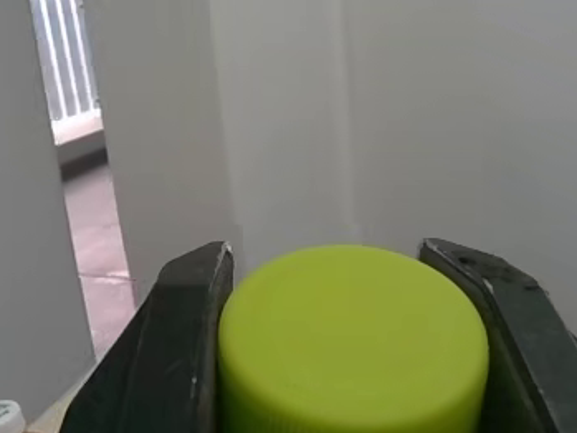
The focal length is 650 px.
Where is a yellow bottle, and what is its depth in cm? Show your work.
Position in the image: (356, 354)
Endpoints: (222, 420), (478, 420)
Size in pixels = 478 − 222 = 256 px
Physical size ≈ 2.7 cm
Depth = focal length × physical size / size in pixels = 650 × 2.7 / 256 = 6.9 cm
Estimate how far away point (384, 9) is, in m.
0.804
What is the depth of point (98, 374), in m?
0.066
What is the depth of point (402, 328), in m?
0.072
